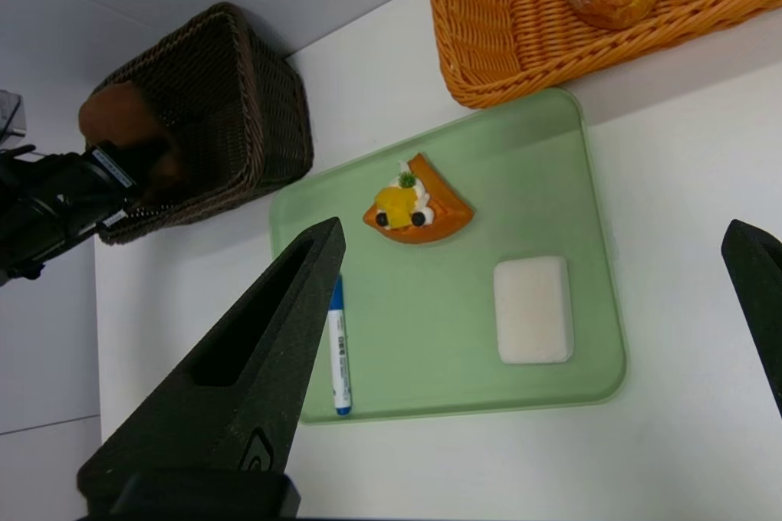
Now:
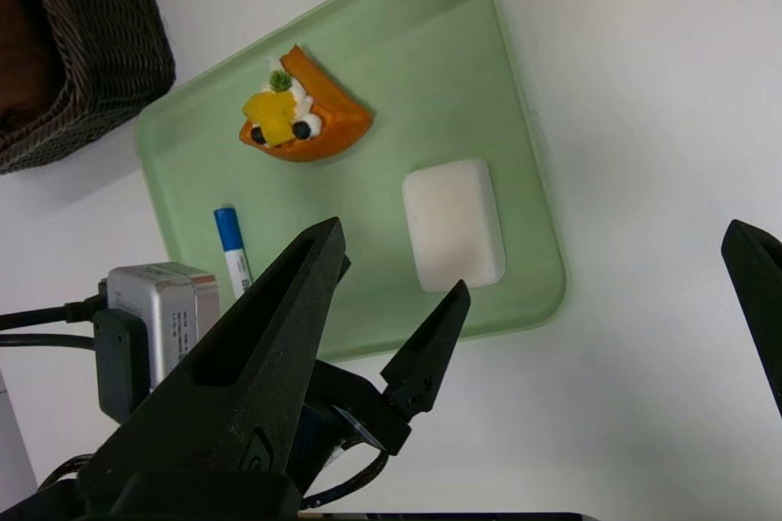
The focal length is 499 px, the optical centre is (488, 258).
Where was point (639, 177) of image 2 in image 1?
[695, 284]
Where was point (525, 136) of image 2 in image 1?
[600, 242]
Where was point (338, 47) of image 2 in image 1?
[452, 157]
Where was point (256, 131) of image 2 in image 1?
[381, 216]
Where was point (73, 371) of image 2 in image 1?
hidden
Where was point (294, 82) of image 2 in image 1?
[417, 181]
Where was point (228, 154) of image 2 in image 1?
[346, 230]
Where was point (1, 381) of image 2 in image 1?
[97, 406]
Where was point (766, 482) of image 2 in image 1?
out of view
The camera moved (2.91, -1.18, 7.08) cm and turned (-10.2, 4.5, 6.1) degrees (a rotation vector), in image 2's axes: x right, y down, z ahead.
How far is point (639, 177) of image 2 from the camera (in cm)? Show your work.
Match in image 1: (695, 284)
Lens distortion: small
Corrected for the turn = (695, 284) rotated by (10.2, -4.5, -6.1) degrees = (649, 176)
Shift in x = 649 - 639 = 10 px
Pixels from centre = 649 - 488 = 161 px
Depth = (focal length * move right - pixels from centre * move ahead) / shift = (499 * 2.91 - 161 * 7.08) / 10 = (1452.09 - 1139.88) / 10 = 312.21 / 10 = 31.2 cm
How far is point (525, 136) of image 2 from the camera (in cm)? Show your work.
Match in image 1: (600, 242)
Lens distortion: small
Corrected for the turn = (600, 242) rotated by (10.2, -4.5, -6.1) degrees = (554, 143)
Shift in x = 554 - 525 = 29 px
Pixels from centre = 554 - 488 = 66 px
Depth = (focal length * move right - pixels from centre * move ahead) / shift = (499 * 2.91 - 66 * 7.08) / 29 = (1452.09 - 467.28) / 29 = 984.81 / 29 = 34.0 cm
